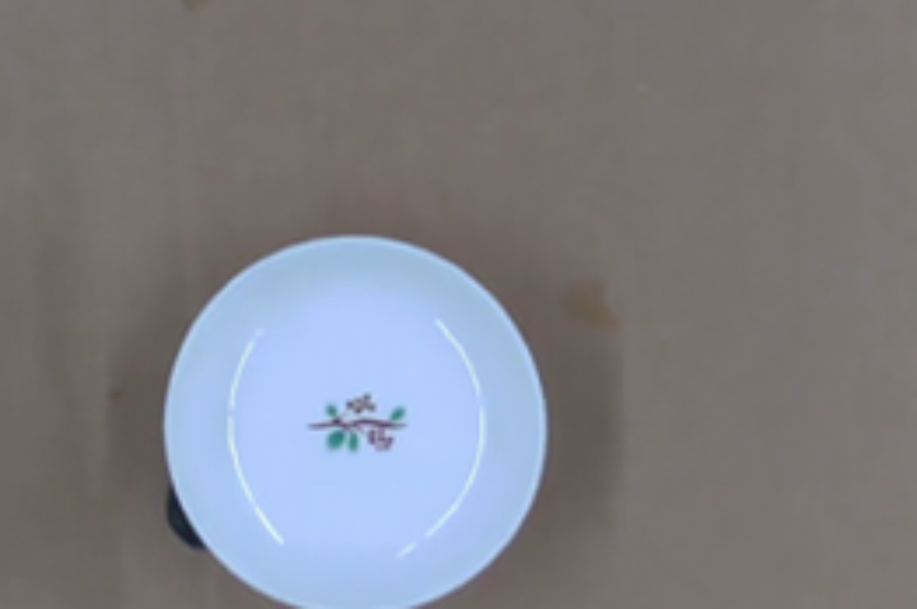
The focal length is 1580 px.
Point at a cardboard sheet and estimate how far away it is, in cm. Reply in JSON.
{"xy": [873, 162], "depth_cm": 43.1}
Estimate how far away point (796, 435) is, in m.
0.43
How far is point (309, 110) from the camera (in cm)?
44.6
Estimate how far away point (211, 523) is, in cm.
43.1
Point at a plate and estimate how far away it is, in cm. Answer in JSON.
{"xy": [358, 421], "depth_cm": 43.4}
